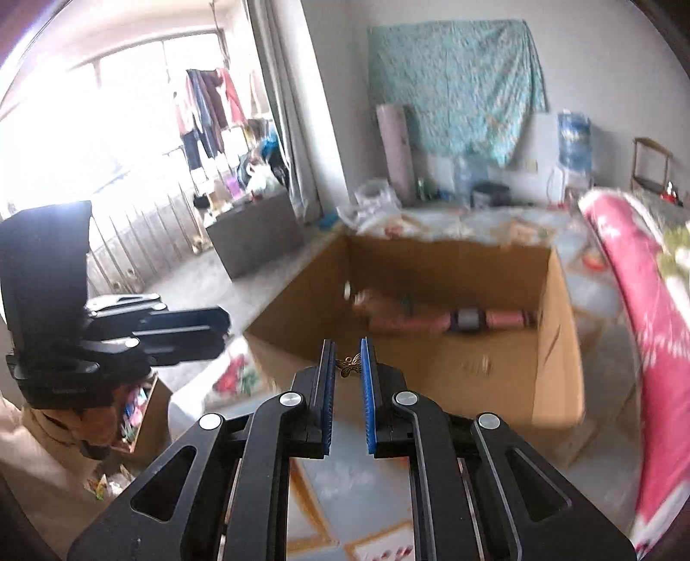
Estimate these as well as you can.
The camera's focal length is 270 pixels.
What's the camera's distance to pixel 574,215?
roughly 0.438 meters
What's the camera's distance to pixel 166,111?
roughly 1.534 meters
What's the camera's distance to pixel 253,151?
roughly 1.871 meters
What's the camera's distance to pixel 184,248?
roughly 2.128 meters
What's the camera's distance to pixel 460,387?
roughly 0.248 meters
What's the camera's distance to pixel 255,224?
roughly 1.463 meters
